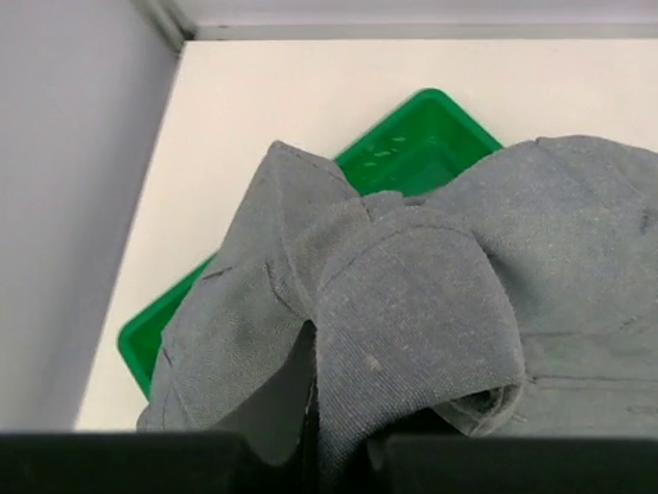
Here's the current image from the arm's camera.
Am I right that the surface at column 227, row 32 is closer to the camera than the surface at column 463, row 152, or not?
no
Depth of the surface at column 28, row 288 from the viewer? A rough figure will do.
52 cm
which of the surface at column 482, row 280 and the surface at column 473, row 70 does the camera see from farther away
the surface at column 473, row 70
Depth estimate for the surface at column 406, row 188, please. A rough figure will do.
53 cm
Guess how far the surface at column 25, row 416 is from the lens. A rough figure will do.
53 cm
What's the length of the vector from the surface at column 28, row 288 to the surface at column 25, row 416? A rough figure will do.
13 cm
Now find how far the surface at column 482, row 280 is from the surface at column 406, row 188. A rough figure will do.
44 cm
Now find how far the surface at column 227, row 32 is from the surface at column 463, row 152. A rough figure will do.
34 cm
